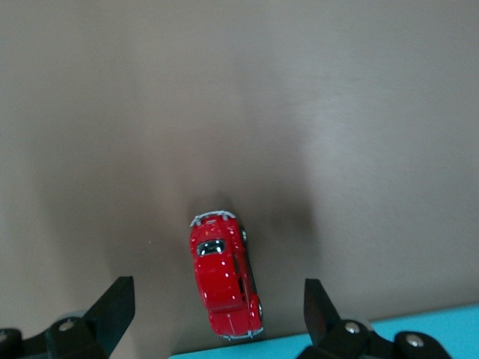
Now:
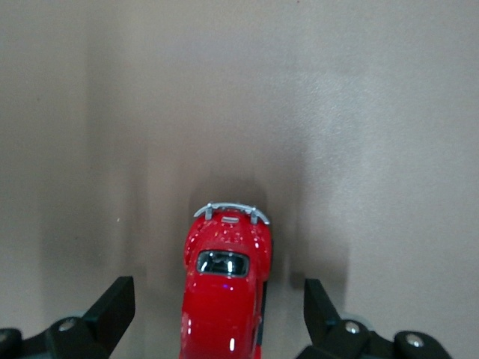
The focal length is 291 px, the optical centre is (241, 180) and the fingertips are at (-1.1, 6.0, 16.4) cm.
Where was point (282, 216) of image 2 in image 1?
[244, 210]
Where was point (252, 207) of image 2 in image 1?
[221, 210]
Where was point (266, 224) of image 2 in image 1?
[233, 217]
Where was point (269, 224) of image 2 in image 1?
[235, 217]
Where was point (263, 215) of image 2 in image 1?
[230, 213]
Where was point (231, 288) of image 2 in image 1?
[221, 260]
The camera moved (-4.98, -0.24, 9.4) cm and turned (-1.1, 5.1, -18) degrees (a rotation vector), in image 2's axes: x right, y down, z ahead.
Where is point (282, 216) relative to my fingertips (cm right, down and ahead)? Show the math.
Match in image 1: (244, 210)
Lens distortion: small
With the camera's turn undone = (244, 210) rotated by (1.1, -5.1, 18) degrees = (210, 200)
Disparity in x = 210 - 282 = -72 px
Pixels from centre = 210 - 241 = -31 px
Depth = (focal length * move right - pixels from centre * move ahead) / disparity = (291 * (-4.98) - (-31) * 9.4) / (-72) = (-1449.18 - (-291.4)) / (-72) = -1157.78 / (-72) = 16.1 cm
Right of the camera = (x - centre x) * depth / focal length = (282 - 241) * 16.1 / 291 = 2.3 cm
Down from the camera = (y - centre y) * depth / focal length = (216 - 180) * 16.1 / 291 = 2.0 cm
From the fingertips = (right, down, depth) - fingertips = (2.3, 2.0, 16.1) - (-1.1, 6.0, 16.4) = (3.4, -4.0, -0.3) cm
Is that point where the fingertips would close? no
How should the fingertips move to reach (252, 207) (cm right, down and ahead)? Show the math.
Match in image 1: (221, 210)
Lens distortion: small
With the camera's turn undone = (221, 210) rotated by (1.1, -5.1, 18) degrees = (188, 193)
Disparity in x = 188 - 252 = -64 px
Pixels from centre = 188 - 241 = -53 px
Depth = (focal length * move right - pixels from centre * move ahead) / disparity = (291 * (-4.98) - (-53) * 9.4) / (-64) = (-1449.18 - (-498.2)) / (-64) = -950.98 / (-64) = 14.9 cm
Right of the camera = (x - centre x) * depth / focal length = (252 - 241) * 14.9 / 291 = 0.6 cm
Down from the camera = (y - centre y) * depth / focal length = (207 - 180) * 14.9 / 291 = 1.4 cm
From the fingertips = (right, down, depth) - fingertips = (0.6, 1.4, 14.9) - (-1.1, 6.0, 16.4) = (1.7, -4.6, -1.5) cm
Is that point where the fingertips would close? no
